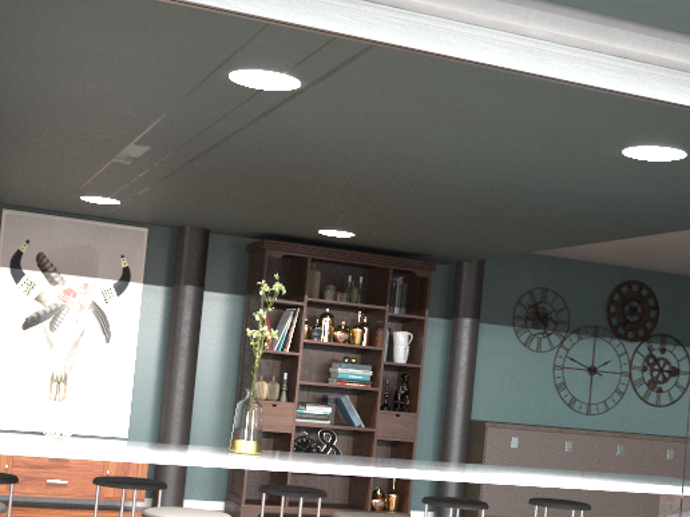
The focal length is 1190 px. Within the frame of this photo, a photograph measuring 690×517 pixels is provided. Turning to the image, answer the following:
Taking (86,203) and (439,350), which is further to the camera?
(439,350)

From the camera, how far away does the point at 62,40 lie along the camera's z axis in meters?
3.88

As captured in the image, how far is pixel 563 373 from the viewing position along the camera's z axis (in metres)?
9.74

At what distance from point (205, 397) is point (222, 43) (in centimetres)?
532

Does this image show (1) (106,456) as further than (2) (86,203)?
No

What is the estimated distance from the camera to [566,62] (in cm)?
316

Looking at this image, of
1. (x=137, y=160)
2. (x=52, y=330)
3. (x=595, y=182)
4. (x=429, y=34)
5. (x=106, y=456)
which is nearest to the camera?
(x=429, y=34)

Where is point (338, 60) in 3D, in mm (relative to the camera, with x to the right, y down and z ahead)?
(-17, -617, 3780)

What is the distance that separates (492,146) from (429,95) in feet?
2.58

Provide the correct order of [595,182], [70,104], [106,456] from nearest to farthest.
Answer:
[106,456] < [70,104] < [595,182]

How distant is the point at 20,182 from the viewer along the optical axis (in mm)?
7148

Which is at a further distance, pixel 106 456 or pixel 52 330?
pixel 52 330

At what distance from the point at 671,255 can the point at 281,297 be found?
3007 millimetres

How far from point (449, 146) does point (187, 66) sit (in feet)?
4.26

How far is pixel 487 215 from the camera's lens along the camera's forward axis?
21.9ft

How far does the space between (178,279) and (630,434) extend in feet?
12.6

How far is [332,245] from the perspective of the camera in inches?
348

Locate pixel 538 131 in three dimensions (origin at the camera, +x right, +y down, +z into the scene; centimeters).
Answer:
(73, -47, 448)

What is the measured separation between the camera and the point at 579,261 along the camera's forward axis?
9.88 metres

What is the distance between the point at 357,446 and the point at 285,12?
250 inches

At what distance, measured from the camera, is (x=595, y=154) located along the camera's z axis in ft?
15.7

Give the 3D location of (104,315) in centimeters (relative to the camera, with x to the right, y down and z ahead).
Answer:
(-170, 41, 849)

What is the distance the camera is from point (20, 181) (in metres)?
7.09
